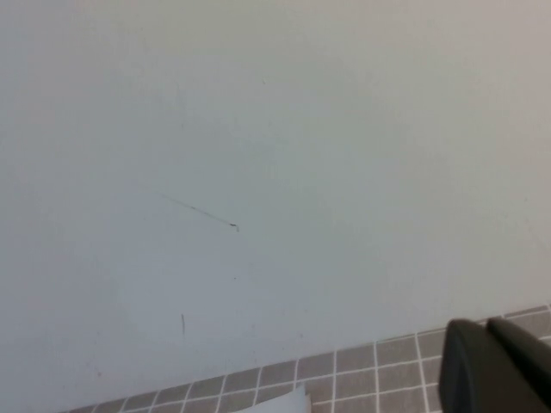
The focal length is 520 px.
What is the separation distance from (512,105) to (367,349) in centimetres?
31.8

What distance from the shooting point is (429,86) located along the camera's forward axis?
1.644 ft

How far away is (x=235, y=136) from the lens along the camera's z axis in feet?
1.80

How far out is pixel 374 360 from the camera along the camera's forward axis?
0.61 metres

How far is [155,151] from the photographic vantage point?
57.1 cm

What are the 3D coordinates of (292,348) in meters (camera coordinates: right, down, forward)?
(0.027, 0.164, 0.658)

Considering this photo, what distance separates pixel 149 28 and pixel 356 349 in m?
0.43

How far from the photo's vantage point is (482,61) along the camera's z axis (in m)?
0.48

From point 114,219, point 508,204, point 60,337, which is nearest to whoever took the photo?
point 508,204

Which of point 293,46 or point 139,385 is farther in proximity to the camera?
point 139,385

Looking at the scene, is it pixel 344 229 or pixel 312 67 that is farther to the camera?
pixel 344 229

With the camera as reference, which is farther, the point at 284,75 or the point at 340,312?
the point at 340,312

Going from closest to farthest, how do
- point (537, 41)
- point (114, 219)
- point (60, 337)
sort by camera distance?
1. point (537, 41)
2. point (114, 219)
3. point (60, 337)

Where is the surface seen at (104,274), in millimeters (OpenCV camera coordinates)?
(-208, 68, 649)

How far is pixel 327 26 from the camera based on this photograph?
1.609ft

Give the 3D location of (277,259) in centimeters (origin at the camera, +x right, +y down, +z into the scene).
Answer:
(0.8, 4.6, 60.6)

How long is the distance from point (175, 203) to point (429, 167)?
28.2cm

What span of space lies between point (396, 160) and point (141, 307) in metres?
0.36

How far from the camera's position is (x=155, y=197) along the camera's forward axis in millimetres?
595

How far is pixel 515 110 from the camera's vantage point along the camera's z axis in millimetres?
500

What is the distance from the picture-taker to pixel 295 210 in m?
0.58

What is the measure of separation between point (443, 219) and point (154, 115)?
32.9 cm

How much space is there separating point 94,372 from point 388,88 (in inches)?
21.10
